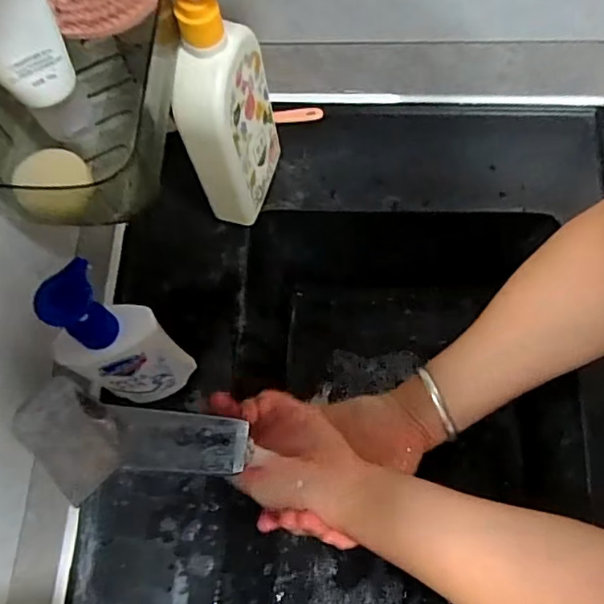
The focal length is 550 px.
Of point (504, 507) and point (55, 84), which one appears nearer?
point (504, 507)

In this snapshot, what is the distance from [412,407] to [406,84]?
37.4cm

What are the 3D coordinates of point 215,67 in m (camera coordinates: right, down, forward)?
(-0.061, -0.172, 0.463)

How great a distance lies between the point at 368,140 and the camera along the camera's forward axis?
2.043ft

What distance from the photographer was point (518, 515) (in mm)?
308

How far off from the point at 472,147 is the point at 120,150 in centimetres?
36.3

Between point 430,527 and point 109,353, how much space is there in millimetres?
262

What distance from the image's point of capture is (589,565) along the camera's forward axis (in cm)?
26.0

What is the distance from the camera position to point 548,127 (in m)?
0.615

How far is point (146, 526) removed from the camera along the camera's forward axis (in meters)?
0.470

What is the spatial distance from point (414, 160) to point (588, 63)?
19.8 centimetres

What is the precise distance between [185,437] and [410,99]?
1.492ft

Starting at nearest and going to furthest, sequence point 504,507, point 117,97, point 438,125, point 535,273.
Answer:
point 504,507, point 535,273, point 117,97, point 438,125

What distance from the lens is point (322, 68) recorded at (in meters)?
0.617

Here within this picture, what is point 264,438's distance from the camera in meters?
0.396

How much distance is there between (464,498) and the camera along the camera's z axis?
0.333 metres

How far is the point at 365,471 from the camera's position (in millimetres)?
375

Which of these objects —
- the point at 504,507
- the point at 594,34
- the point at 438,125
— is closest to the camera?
the point at 504,507

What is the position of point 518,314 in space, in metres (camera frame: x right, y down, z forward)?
(0.149, 0.009, 0.367)

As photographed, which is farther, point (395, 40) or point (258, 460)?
point (395, 40)

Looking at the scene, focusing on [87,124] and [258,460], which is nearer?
[258,460]

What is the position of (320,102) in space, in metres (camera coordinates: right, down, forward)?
(0.024, -0.211, 0.646)

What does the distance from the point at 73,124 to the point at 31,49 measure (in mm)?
55
